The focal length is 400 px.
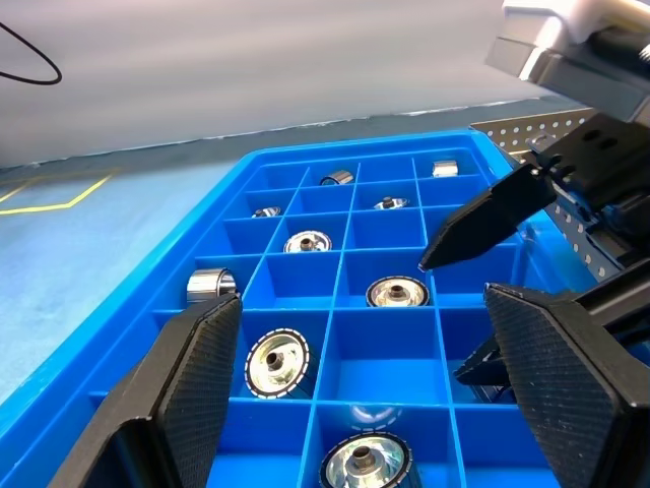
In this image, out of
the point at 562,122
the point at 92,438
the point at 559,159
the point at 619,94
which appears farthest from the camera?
the point at 562,122

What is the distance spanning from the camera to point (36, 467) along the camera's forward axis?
146 mm

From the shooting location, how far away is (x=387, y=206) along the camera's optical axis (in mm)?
312

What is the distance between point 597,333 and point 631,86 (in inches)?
3.00

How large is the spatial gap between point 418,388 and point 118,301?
157 millimetres

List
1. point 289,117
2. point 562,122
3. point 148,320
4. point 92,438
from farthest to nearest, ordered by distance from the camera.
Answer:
1. point 289,117
2. point 562,122
3. point 148,320
4. point 92,438

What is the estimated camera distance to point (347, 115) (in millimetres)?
676

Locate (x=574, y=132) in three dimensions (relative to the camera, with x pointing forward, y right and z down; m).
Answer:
(0.158, 0.099, -0.045)

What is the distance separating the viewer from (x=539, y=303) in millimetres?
83

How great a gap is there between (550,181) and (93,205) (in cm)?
53.2

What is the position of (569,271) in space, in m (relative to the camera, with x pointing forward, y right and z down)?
(0.172, 0.105, 0.011)

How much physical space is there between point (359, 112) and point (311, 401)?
1.929ft

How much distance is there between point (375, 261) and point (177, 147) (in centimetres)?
57.4

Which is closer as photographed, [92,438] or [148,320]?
[92,438]

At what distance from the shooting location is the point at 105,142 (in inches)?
29.61

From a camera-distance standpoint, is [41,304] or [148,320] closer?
[148,320]

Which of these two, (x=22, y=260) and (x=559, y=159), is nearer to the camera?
(x=559, y=159)

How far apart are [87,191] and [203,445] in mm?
612

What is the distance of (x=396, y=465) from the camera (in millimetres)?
145

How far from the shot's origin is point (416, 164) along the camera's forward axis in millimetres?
361

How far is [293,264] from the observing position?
258 mm

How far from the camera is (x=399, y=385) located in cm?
20.0

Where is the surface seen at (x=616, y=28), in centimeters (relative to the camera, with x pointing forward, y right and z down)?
(10.2, 7.5, -5.6)
